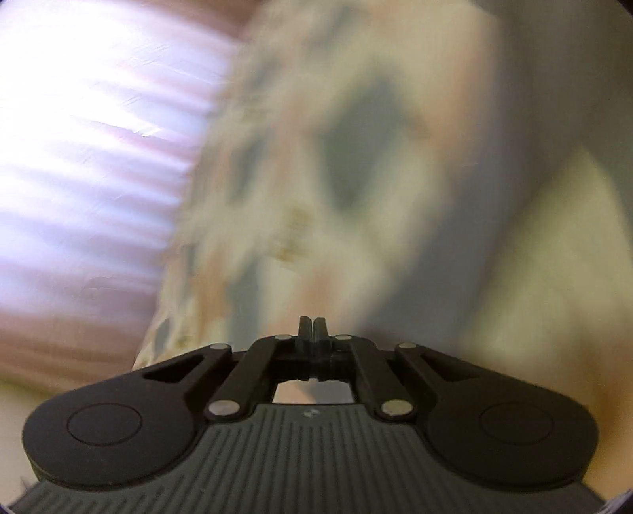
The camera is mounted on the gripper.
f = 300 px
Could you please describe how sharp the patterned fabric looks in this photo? The patterned fabric is quite blurry, while the gripper in front of it is much sharper.
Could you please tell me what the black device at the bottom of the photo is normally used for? It is a gripper, normally used for grasping and holding objects.
Estimate depth: the spot at <81, 311>. (in mm) Answer in JSON. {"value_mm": 1127}
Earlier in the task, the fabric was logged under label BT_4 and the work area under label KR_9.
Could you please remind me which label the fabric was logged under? BT_4
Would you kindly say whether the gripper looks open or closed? It looks closed.
Let me know the depth of the spot @ <79, 158>. (in mm) Answer in JSON. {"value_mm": 1021}
